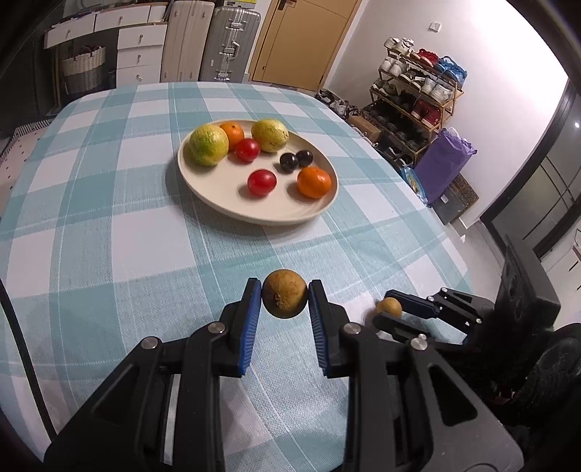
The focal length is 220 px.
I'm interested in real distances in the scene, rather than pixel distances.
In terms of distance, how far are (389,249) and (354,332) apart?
0.222 metres

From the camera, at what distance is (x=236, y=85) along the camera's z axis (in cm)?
48.1

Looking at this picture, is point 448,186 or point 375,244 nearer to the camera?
point 375,244

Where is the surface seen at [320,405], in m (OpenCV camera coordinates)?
(0.028, 0.140, 0.132)

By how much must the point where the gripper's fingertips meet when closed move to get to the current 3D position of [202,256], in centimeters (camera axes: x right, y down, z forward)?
(-7.1, -0.9, 5.5)

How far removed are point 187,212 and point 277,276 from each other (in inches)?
5.23

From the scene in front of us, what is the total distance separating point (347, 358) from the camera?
0.068 metres

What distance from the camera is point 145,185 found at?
21.1cm

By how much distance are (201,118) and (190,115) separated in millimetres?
24

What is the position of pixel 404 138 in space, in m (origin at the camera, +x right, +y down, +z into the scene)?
(0.904, -0.671, 1.420)

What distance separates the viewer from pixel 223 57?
1223mm

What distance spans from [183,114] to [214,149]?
0.182 m

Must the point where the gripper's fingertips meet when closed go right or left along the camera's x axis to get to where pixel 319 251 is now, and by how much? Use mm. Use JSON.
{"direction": "right", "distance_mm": 37}

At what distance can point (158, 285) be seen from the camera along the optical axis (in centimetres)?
15.5

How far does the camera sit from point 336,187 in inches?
10.36

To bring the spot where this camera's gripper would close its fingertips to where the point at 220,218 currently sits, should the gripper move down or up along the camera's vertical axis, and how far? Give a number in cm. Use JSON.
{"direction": "up", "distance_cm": 4.4}

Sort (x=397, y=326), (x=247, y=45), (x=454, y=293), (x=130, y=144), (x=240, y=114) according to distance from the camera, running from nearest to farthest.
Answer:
(x=397, y=326)
(x=454, y=293)
(x=130, y=144)
(x=240, y=114)
(x=247, y=45)

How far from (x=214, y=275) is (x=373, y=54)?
2520 millimetres

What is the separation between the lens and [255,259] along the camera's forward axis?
201 mm

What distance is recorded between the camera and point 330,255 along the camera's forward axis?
0.231m

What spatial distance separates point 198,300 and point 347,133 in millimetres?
473

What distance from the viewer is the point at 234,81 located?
142.8 centimetres

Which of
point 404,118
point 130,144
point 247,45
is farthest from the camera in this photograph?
point 404,118

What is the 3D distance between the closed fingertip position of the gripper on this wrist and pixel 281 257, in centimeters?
8.0

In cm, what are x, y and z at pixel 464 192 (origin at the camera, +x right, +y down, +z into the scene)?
(132.2, -25.6, 122.8)

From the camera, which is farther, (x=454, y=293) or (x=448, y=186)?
(x=448, y=186)
